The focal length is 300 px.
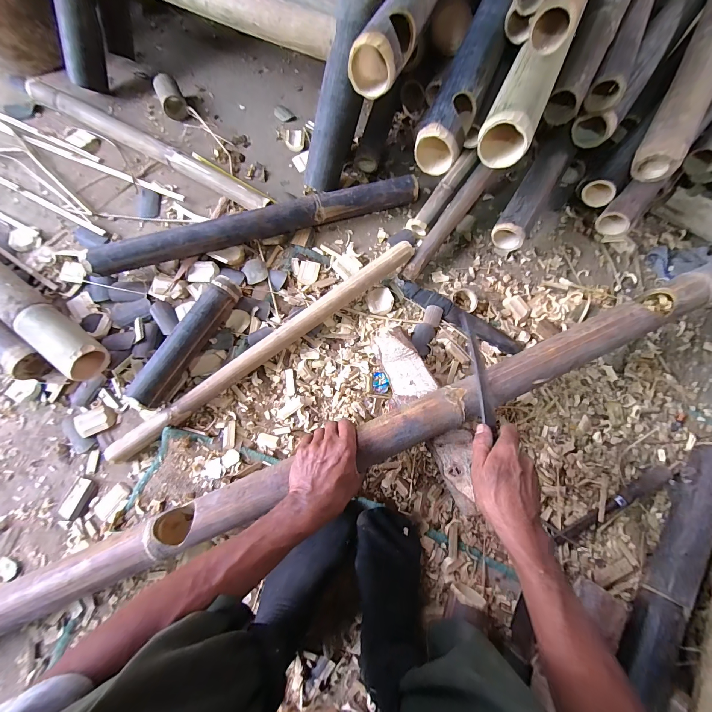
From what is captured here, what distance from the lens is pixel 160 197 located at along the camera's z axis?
0.653 metres

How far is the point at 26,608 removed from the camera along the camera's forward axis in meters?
0.403

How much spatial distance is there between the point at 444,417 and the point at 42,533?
67.2cm

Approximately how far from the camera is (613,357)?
0.589 m

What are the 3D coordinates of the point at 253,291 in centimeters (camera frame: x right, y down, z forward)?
(-20.8, -13.0, 60.9)

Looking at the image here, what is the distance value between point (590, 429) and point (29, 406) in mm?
1009

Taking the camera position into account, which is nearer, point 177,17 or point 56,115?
point 56,115

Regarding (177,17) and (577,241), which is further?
(177,17)

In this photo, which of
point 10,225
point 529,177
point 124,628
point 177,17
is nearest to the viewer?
point 124,628

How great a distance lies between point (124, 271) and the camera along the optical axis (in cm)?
59.9

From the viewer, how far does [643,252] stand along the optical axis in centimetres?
65.2

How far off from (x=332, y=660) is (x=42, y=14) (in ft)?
4.629

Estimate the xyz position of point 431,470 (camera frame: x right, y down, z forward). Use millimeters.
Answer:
(134, 202, 532)

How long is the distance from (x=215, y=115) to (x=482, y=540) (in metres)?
1.057

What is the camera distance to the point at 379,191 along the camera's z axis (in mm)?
616

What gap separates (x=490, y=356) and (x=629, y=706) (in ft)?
1.463

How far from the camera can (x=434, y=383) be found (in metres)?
0.523

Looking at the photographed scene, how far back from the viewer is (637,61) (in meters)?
0.525

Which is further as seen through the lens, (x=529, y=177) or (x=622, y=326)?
(x=529, y=177)

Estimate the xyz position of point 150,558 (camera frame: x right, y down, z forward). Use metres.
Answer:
(-0.283, 0.279, 0.415)

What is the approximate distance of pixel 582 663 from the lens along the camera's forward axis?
0.273m

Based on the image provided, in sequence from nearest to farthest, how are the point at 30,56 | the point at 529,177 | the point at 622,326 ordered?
the point at 622,326 → the point at 529,177 → the point at 30,56

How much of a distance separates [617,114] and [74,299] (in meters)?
1.044
